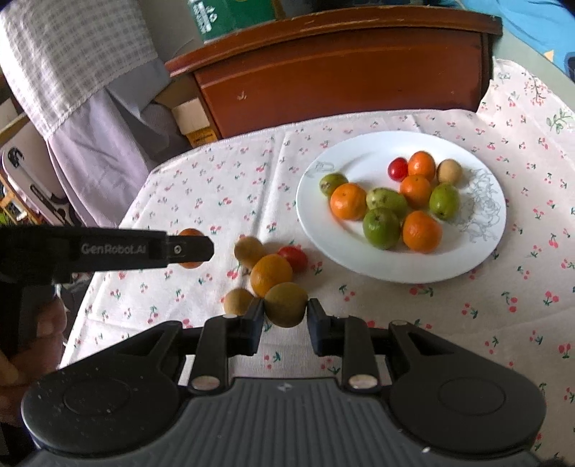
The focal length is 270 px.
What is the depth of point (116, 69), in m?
0.400
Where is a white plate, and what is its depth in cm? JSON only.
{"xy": [362, 158], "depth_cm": 27.9}
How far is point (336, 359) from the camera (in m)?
0.160
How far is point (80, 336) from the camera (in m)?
0.228
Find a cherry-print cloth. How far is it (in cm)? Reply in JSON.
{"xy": [510, 310], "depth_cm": 13.7}
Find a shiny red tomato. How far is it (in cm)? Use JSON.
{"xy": [398, 167], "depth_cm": 23.6}
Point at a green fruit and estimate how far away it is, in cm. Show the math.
Pixel: (382, 231)
Edges: (381, 207), (381, 249)
Size in the image = 249 − 207 = 42 px
Actual size ≈ 3.1 cm
Distance from the camera = focal length × actual size / size in the image = 270 × 3.1 / 42 = 19.9 cm
